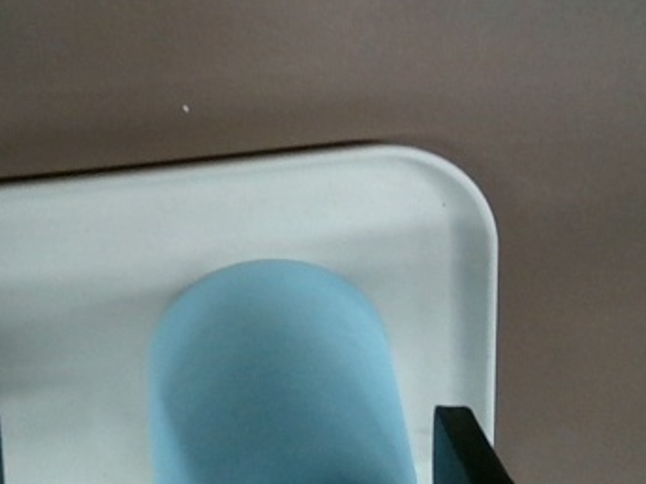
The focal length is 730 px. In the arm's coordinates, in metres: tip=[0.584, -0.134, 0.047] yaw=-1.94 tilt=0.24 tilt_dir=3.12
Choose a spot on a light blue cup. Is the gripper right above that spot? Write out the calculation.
Light blue cup: pixel (284, 475)
Going straight down, the gripper lands at: (221, 421)
Offset right in the picture ≈ 0.012 m
Offset up in the picture ≈ 0.005 m (measured in the arm's xy plane; from this camera angle, the point appears below the landing spot)
Picture right, in the arm's axes = (cos(yaw), sin(yaw)) = (cos(-1.94), sin(-1.94)) = (-0.361, -0.933)
Picture up, in the arm's axes = (-sin(yaw), cos(yaw)) = (0.933, -0.361)
Move = offset right × picture right + offset up × picture up = 0.012 × (-0.361, -0.933) + 0.005 × (0.933, -0.361) = (0.000, -0.013) m
New position = tip + move = (0.584, -0.134) + (0.000, -0.013) = (0.584, -0.147) m
Distance to move = √(0.000² + (-0.013)²) = 0.013 m
Lined up (within 0.02 m)? 0.013 < 0.02, so yes
